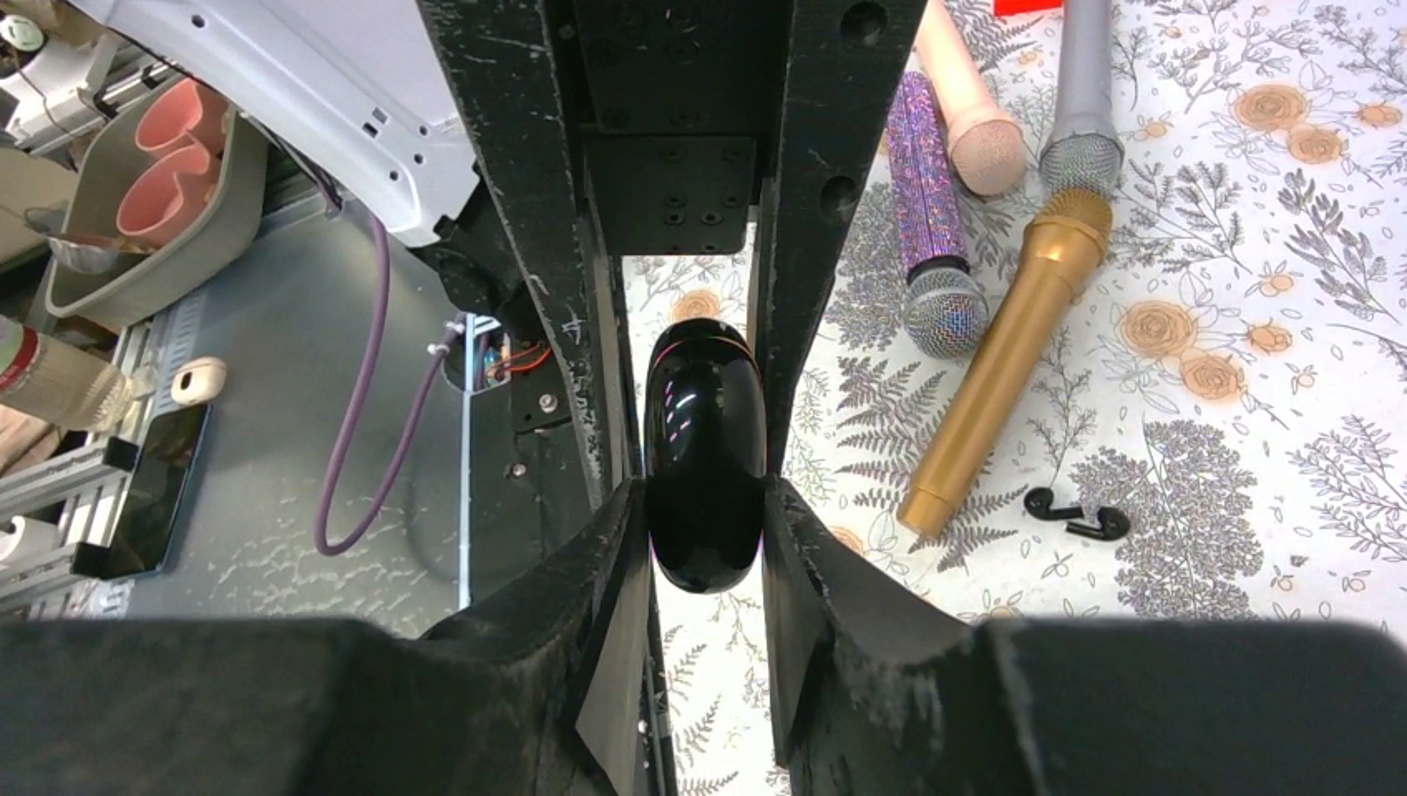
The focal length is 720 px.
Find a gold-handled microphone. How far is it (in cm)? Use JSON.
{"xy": [1067, 232], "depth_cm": 42.5}
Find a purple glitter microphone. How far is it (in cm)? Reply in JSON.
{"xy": [944, 307], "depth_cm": 42.6}
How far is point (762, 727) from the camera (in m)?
0.40
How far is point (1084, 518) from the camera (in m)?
0.39
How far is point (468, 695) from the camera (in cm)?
4.5
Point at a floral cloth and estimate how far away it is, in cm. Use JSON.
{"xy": [1213, 402], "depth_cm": 39.8}
